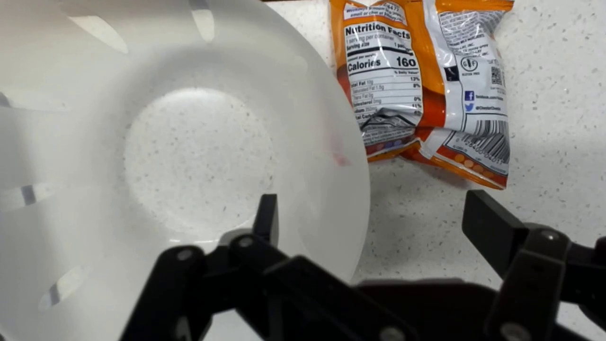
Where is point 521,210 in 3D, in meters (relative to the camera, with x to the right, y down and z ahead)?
(0.161, 0.029, 0.259)

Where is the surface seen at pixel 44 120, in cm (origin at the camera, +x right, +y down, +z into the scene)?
(-15.1, -3.0, 20.0)

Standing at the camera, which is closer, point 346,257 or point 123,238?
point 346,257

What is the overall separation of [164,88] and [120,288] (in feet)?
0.436

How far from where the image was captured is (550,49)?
234mm

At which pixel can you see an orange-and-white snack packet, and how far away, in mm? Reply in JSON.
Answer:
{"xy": [426, 85], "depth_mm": 193}

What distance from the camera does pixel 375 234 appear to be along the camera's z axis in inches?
10.24

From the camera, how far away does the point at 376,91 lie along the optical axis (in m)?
0.193

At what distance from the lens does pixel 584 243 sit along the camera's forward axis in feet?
0.874

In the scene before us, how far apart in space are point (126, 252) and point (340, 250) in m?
0.152

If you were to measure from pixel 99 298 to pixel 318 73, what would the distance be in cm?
19.0

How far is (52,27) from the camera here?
160 millimetres

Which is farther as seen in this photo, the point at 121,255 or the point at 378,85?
the point at 121,255

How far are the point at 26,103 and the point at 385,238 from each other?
23.7 cm

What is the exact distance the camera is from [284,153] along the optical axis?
237mm

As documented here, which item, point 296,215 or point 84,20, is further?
point 296,215

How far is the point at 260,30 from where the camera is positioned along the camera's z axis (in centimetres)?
16.5

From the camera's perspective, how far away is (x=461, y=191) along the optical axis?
10.02 inches
